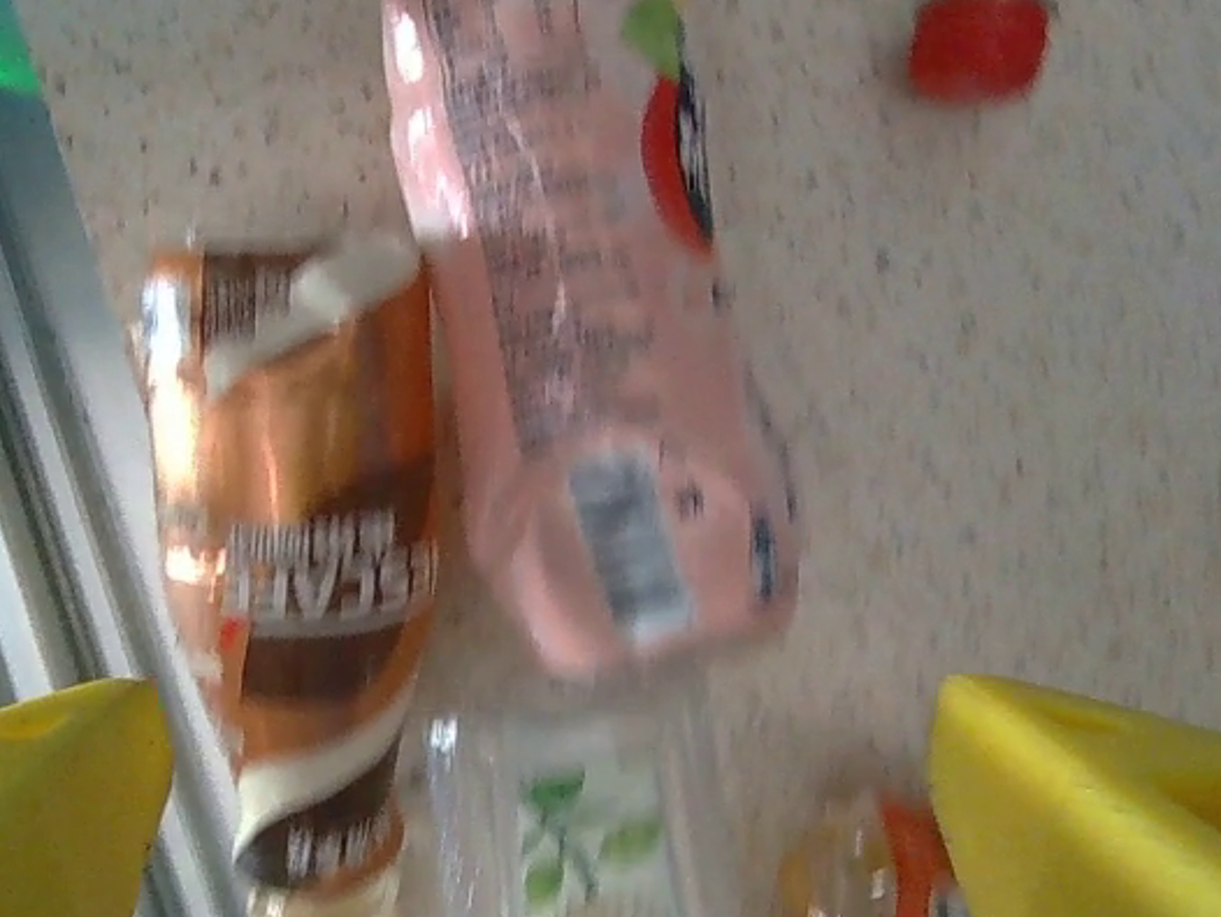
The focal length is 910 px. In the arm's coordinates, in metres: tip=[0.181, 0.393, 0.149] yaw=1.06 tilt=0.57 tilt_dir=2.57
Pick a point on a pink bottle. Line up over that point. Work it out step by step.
Pink bottle: at (630, 516)
Spot straight below the gripper: (528, 611)
Error right in the picture ≈ 0.020 m
Error up in the picture ≈ 0.018 m
Picture right, in the arm's axes = (cos(yaw), sin(yaw)) = (cos(1.06), sin(1.06)) = (0.489, 0.872)
Picture up, in the arm's axes = (-sin(yaw), cos(yaw)) = (-0.872, 0.489)
Move = error right * picture right + error up * picture up = 0.020 * (0.489, 0.872) + 0.018 * (-0.872, 0.489) = (-0.006, 0.026) m
Goal = tip + move = (0.181, 0.393) + (-0.006, 0.026) = (0.175, 0.419) m
Length of the move = sqrt((-0.006)^2 + 0.026^2) = 0.027 m
Lined up before moving (within 0.02 m)? 0.027 >= 0.02, so no
